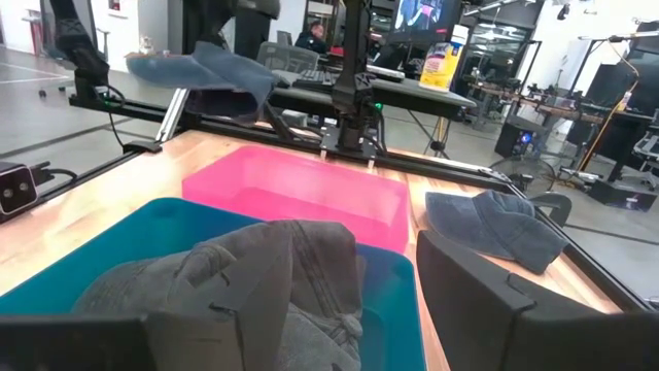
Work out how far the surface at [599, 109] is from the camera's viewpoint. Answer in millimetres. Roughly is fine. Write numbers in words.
three thousand four hundred forty-six millimetres

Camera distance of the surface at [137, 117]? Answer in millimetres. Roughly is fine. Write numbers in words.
seven hundred forty-four millimetres

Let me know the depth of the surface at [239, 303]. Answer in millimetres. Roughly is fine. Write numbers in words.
sixty millimetres

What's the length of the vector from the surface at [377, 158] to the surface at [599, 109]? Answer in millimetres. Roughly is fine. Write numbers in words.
three thousand nine hundred twenty-three millimetres

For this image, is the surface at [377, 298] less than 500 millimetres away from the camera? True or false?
true

